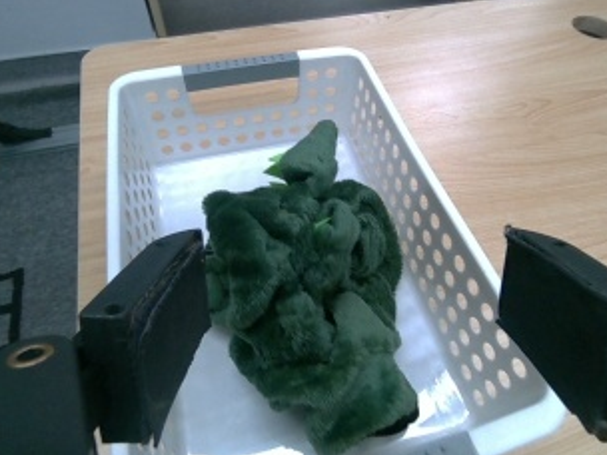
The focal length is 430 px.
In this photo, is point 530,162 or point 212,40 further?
point 212,40

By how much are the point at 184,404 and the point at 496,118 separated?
1.112 ft

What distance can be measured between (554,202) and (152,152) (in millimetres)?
306

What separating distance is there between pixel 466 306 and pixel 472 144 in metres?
0.189

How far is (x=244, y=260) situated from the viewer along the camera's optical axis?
0.621 ft

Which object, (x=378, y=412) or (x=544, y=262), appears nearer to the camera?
(x=544, y=262)

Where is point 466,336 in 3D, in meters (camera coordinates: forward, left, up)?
(0.226, -0.086, -0.057)

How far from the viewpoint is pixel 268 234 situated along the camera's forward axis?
0.201m

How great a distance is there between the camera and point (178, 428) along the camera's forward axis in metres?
0.226

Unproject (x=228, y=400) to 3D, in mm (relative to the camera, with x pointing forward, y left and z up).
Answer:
(236, 41, -94)

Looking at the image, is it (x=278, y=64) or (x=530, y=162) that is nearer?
(x=278, y=64)

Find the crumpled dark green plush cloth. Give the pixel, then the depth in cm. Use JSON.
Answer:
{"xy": [312, 296], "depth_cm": 19.3}

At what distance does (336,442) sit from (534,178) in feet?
0.870

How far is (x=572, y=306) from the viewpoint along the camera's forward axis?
78mm

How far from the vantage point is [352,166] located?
336 mm

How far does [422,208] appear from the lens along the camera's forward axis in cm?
24.8

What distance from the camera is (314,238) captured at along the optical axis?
0.627 ft

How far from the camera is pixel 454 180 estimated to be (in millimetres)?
338
